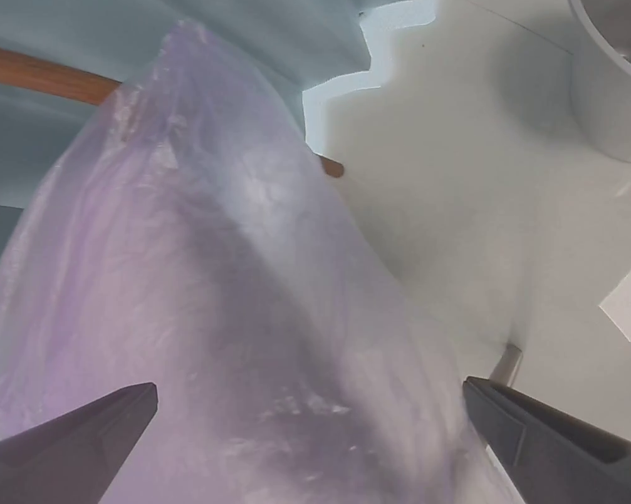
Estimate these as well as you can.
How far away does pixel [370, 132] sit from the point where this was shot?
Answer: 57.7 cm
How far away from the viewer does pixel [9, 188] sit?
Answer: 30.1 cm
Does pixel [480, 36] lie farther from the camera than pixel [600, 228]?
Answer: Yes
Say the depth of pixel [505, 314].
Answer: 43.3 cm
